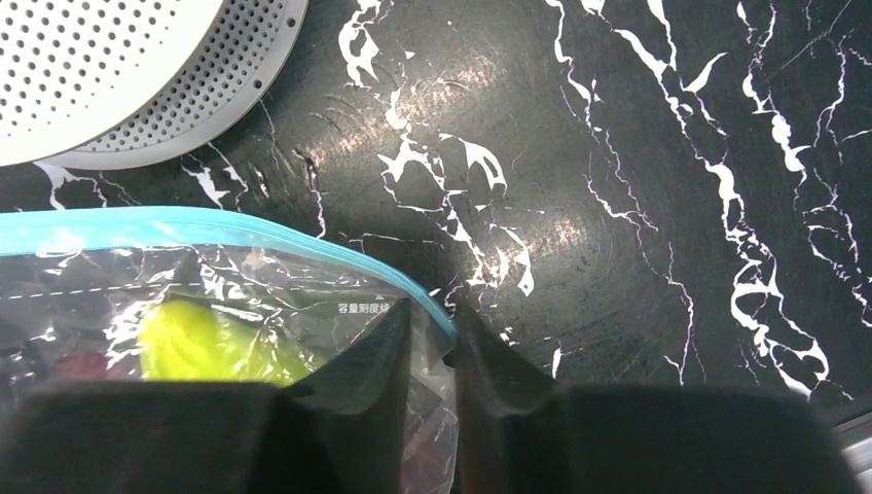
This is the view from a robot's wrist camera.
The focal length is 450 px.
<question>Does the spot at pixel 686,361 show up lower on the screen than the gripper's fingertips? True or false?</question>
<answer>true</answer>
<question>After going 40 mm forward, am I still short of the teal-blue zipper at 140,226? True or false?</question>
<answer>false</answer>
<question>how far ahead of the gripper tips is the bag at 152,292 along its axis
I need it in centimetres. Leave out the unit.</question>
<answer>1.2</answer>
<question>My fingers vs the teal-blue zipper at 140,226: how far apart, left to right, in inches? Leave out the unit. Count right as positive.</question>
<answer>-3.7</answer>
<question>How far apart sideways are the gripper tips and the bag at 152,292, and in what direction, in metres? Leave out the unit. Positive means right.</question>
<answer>-0.101</answer>
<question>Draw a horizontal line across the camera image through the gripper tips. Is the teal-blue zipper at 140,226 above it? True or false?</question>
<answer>true</answer>
